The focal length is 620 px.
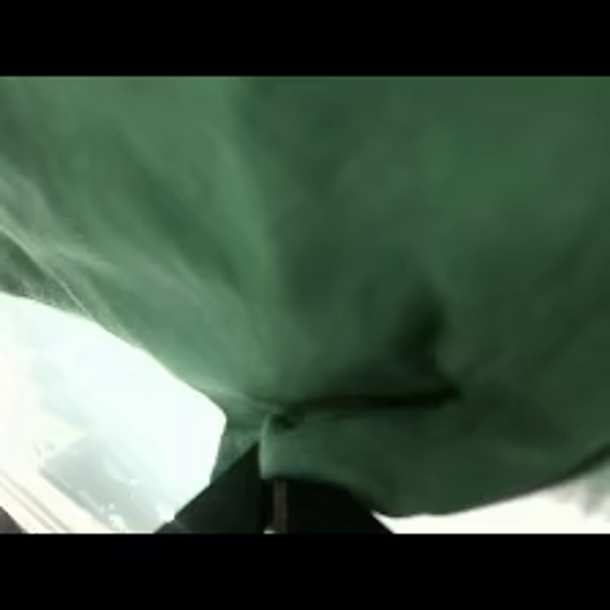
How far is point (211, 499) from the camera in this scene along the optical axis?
0.146 m

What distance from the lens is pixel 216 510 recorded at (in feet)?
0.459
